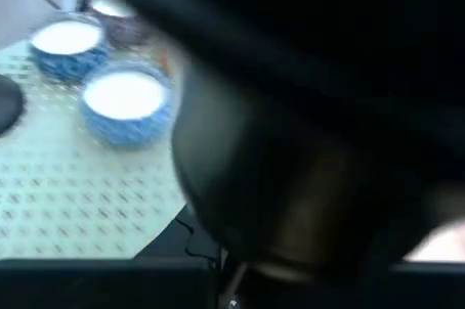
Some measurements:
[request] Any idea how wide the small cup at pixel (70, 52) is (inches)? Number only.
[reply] 2.3
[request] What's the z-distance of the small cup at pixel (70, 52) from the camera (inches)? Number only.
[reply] 9.9
